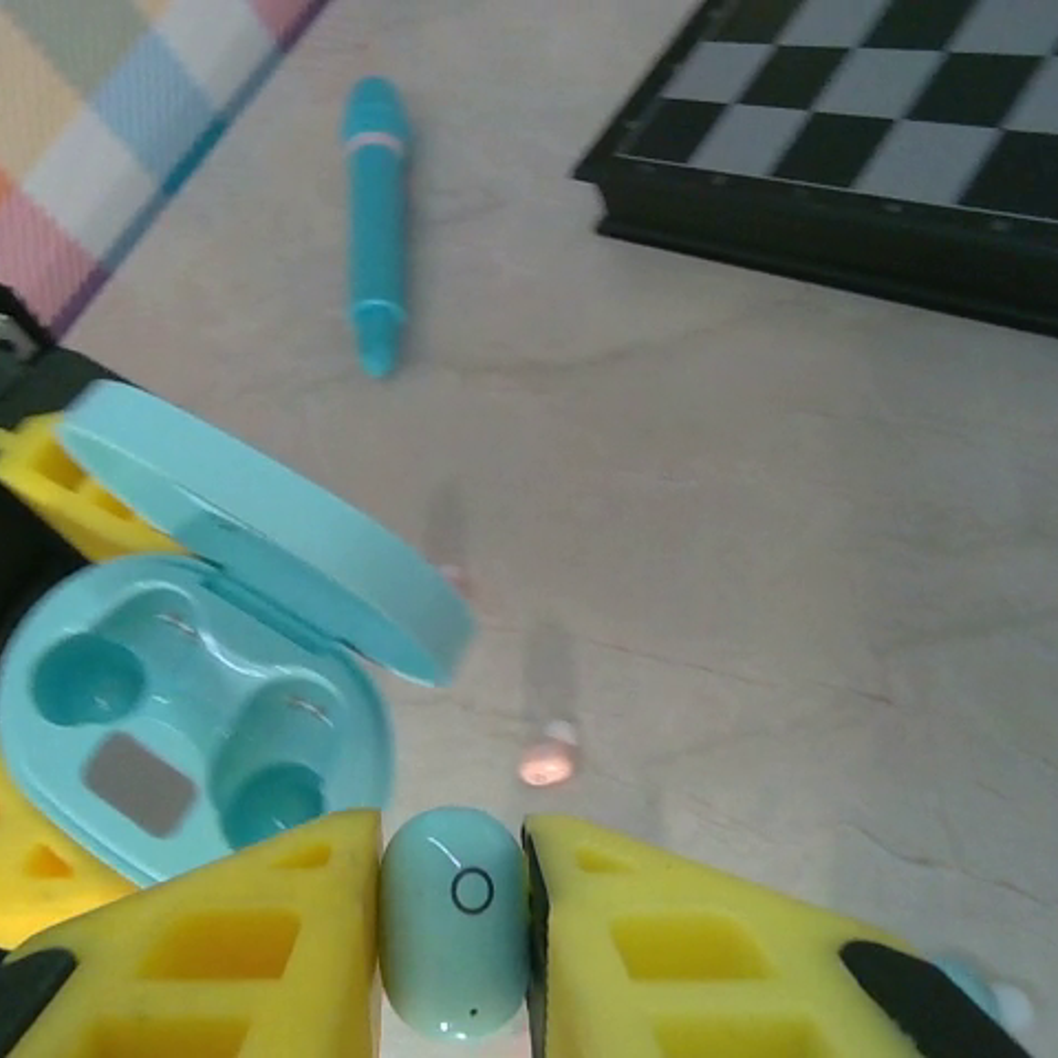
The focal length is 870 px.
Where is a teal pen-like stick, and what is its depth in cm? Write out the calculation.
Location: (375, 221)
Edge pixels: (349, 227), (406, 227)
Size in pixels = 406 - 349 = 57 px
Actual size: about 3.4 cm
Distance = focal length * actual size / size in pixels = 870 * 3.4 / 57 = 51.9 cm
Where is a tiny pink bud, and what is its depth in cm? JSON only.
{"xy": [545, 765], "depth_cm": 33.5}
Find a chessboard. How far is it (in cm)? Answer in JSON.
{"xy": [915, 155], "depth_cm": 35.1}
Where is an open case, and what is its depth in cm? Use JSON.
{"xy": [188, 706], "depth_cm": 11.8}
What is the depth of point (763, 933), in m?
0.07
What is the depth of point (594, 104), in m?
0.52
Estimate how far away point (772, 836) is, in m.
0.30
